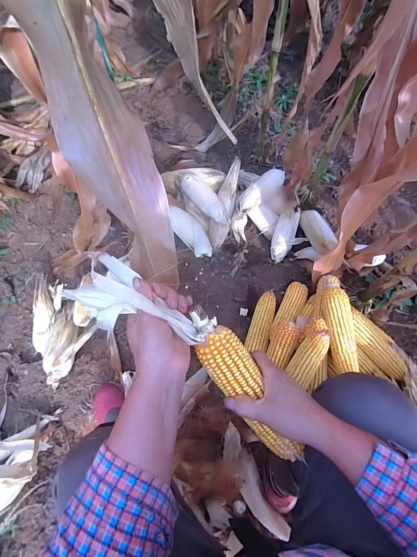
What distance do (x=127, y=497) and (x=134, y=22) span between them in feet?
7.77

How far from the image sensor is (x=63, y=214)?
1.17 metres

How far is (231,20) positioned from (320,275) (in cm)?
100.1

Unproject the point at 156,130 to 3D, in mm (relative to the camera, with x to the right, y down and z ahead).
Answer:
(-242, -689, 1281)

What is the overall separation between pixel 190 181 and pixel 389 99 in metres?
0.57

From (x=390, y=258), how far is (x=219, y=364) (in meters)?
0.85

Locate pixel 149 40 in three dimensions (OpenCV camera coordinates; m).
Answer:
(-0.344, -1.383, 1.602)

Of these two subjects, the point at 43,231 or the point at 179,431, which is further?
the point at 43,231

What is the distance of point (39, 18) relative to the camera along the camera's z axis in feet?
0.84

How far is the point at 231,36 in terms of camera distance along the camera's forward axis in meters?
1.08

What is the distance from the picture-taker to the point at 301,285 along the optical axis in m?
0.84

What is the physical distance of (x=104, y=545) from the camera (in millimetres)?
240

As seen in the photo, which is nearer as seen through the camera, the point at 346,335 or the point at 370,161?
the point at 370,161

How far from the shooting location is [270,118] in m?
1.26

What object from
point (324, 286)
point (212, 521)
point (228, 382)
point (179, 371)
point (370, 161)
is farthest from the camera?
point (324, 286)

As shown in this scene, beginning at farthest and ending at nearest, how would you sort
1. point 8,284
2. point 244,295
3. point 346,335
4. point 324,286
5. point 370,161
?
1. point 8,284
2. point 244,295
3. point 324,286
4. point 346,335
5. point 370,161

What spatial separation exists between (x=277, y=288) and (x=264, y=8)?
2.605 ft

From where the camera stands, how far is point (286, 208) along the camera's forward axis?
937 mm

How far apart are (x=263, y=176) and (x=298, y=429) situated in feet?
2.71

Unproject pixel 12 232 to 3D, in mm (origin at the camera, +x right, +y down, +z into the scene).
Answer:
(-839, -198, 1177)

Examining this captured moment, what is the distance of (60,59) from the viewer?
0.911 ft

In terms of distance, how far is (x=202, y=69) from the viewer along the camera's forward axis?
50.92 inches

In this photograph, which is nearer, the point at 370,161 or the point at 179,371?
the point at 179,371
